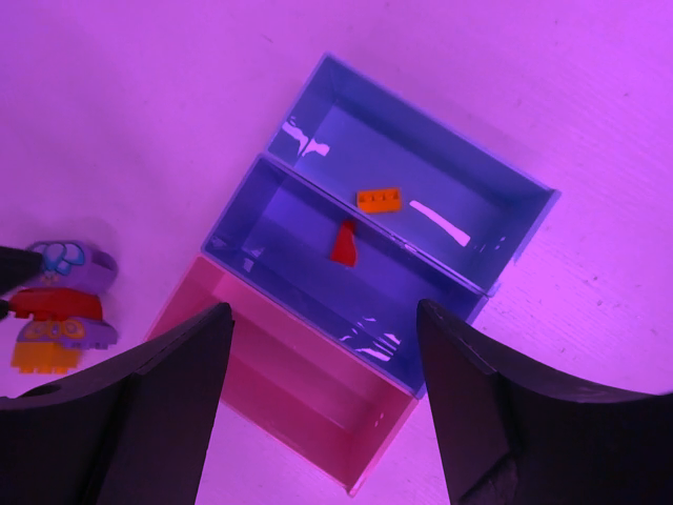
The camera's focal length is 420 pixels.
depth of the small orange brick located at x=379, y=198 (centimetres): 30.9
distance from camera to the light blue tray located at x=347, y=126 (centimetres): 32.2
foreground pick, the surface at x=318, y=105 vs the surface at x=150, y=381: surface at x=150, y=381
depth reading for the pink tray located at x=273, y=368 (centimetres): 32.9
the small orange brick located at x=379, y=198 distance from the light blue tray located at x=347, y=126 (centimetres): 6.4
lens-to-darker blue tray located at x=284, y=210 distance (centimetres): 32.7
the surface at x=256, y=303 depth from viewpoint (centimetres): 33.1
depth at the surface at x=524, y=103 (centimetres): 31.2
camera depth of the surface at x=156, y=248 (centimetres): 34.3
